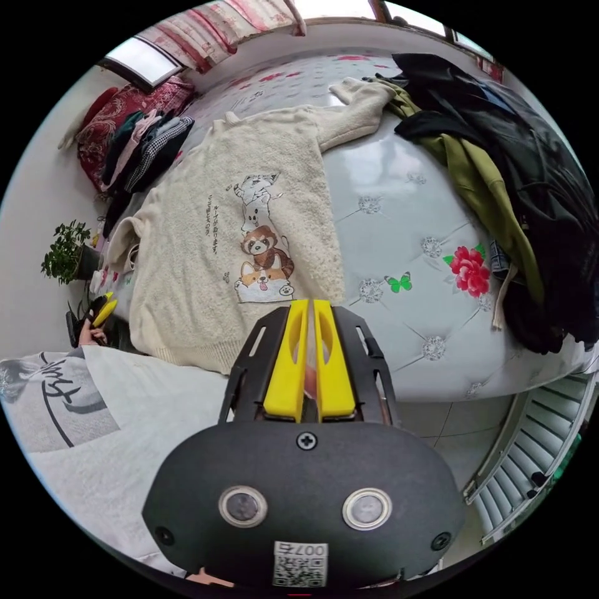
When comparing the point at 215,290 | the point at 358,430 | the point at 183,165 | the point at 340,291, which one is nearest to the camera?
the point at 358,430

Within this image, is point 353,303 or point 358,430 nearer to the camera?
point 358,430

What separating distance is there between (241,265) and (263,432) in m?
0.25

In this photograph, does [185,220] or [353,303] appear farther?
[185,220]

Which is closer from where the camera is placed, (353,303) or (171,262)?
(353,303)

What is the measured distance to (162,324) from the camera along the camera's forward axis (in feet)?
1.00

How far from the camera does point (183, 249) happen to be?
0.31 m

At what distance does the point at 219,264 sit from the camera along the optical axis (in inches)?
10.75

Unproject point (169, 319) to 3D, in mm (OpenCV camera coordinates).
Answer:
(-268, 29, 299)

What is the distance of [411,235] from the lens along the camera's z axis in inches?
8.15

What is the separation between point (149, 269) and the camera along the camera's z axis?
13.58 inches

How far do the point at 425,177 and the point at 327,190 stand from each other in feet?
0.58

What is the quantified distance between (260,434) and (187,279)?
1.099 ft

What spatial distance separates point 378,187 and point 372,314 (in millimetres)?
199

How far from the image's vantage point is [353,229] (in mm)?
230

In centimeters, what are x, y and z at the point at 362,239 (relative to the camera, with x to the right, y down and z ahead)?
(8.6, -9.1, 22.5)

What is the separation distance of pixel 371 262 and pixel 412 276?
0.06m

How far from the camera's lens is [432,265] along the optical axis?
0.20 m

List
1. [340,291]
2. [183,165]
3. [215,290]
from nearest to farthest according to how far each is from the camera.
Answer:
[340,291], [215,290], [183,165]

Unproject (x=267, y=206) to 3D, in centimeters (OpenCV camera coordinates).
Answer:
(-5.3, -15.3, 24.6)

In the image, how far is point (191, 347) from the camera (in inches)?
11.17

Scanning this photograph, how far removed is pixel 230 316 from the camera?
258 mm

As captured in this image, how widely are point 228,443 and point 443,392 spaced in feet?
0.88
